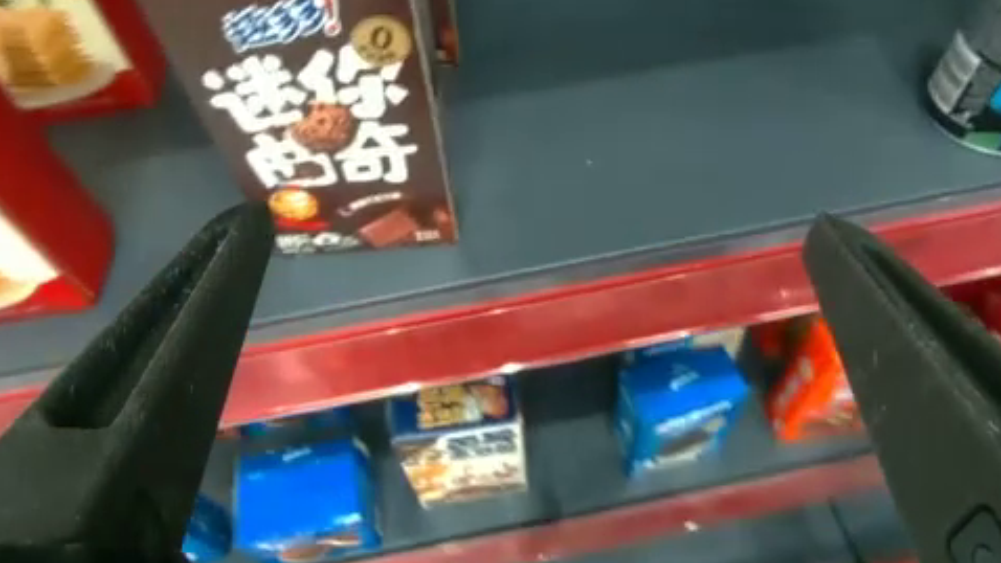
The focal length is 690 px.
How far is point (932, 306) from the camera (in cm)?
9.8
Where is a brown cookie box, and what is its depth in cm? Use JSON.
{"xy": [327, 82], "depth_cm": 24.1}
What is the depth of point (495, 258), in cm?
31.4
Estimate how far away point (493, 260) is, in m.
0.31
